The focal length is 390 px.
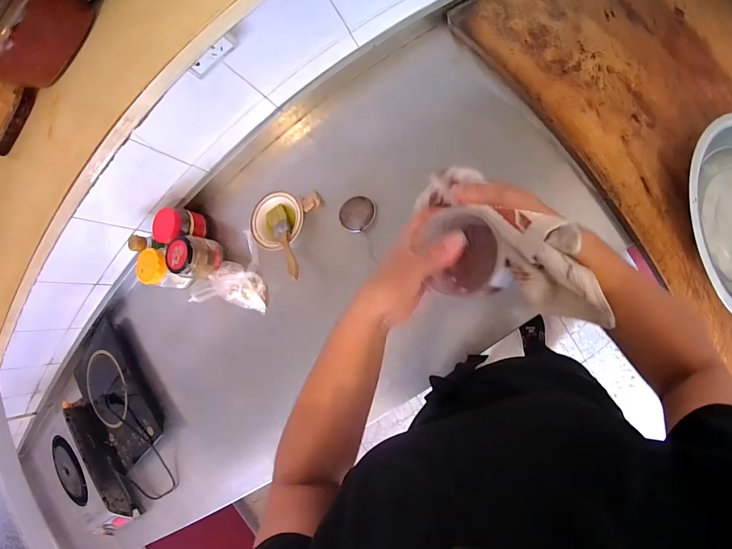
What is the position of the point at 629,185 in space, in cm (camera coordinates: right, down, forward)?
(43.0, -16.0, 53.4)

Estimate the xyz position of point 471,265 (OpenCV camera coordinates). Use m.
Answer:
(0.116, -0.011, 0.426)

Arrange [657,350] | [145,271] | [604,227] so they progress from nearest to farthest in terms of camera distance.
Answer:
[657,350] < [604,227] < [145,271]

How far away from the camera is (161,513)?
829mm

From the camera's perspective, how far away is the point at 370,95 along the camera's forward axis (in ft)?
2.384

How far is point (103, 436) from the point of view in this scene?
35.32 inches

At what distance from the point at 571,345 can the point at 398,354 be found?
899 millimetres

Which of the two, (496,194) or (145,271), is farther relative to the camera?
(145,271)

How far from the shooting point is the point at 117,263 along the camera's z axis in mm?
810

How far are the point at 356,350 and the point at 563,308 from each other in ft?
0.709

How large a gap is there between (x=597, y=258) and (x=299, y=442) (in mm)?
349

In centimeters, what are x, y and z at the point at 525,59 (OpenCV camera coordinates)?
(28.2, -40.5, 60.5)

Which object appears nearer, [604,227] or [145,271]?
[604,227]

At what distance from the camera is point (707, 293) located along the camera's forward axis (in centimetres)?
48.0

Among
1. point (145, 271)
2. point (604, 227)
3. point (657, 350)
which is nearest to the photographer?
point (657, 350)

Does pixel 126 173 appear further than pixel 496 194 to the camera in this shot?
Yes

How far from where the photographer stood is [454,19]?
0.661 metres

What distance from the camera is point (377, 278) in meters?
0.357

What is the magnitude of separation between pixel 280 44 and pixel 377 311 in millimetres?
517

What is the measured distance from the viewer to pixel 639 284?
29.9 cm

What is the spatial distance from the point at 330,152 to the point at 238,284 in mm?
310

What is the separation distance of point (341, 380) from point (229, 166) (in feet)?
1.944

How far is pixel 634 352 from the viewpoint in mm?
314
